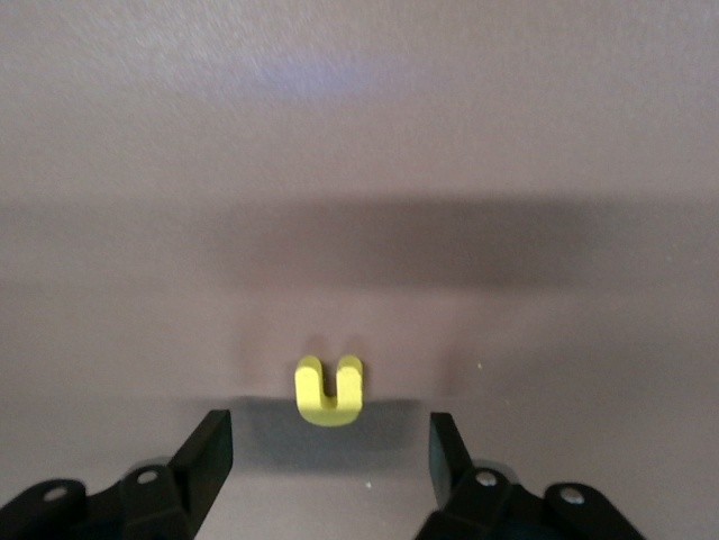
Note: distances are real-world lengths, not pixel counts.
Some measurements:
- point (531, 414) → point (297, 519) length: 10.4 centimeters
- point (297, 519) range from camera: 17.9 centimeters
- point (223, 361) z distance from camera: 15.8 centimeters
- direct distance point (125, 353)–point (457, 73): 14.9 centimeters
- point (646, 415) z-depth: 16.0 centimeters
